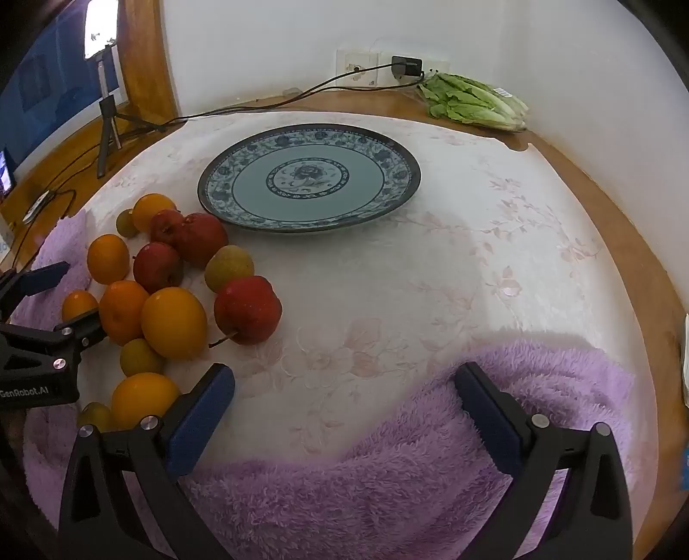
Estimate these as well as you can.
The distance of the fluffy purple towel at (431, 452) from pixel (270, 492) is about 2.1 inches.
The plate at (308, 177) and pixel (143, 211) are 5.3 inches apart.
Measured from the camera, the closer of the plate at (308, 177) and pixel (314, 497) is pixel (314, 497).
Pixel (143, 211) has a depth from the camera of 5.9 inches.
